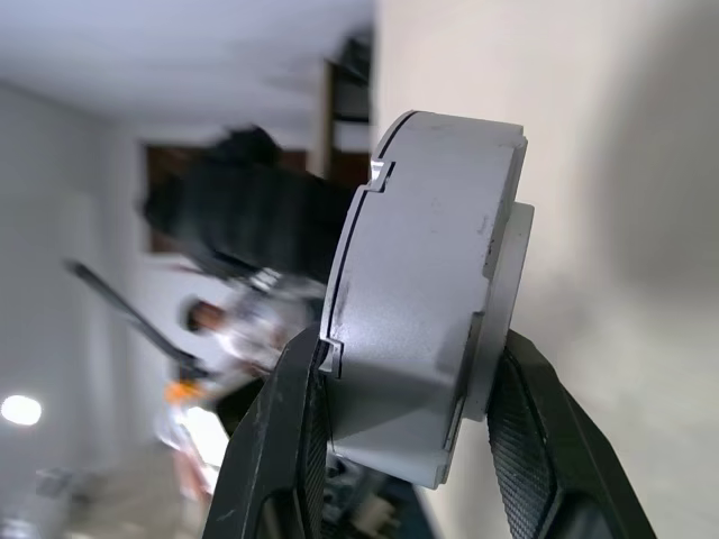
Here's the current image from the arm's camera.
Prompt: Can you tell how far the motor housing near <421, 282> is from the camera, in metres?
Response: Close to 0.074 m.

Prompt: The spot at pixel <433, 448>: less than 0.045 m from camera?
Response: nope

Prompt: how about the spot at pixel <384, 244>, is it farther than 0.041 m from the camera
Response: yep

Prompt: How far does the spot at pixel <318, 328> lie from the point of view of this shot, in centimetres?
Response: Roughly 8.7 cm.

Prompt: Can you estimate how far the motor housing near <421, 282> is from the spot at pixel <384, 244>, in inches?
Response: ~0.4 in

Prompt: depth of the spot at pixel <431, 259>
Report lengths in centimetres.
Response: The depth is 7.4 cm.

